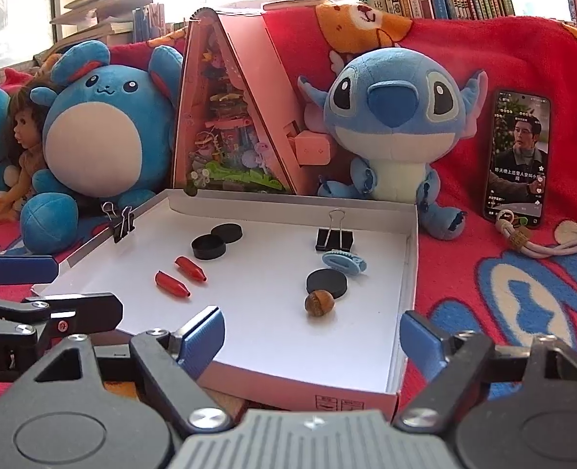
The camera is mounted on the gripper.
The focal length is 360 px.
Please tell me the depth of pixel (165,209) as seen from the camera. Tell me briefly. The range from the camera to pixel (165,209) is 0.442 metres.
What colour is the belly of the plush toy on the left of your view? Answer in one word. White
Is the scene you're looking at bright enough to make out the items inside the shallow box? Yes, the scene is well lit and the items in the box are clearly visible.
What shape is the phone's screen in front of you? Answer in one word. Rectangular
Report the depth value at the black disc at (327,283). Answer in a sentence. The estimated depth of the black disc at (327,283) from the camera is 0.294 metres.
How far is the spot at (343,262) away from the black binder clip at (333,237)? Answer in a sentence. The segment joining the spot at (343,262) and the black binder clip at (333,237) has a length of 0.043 metres.
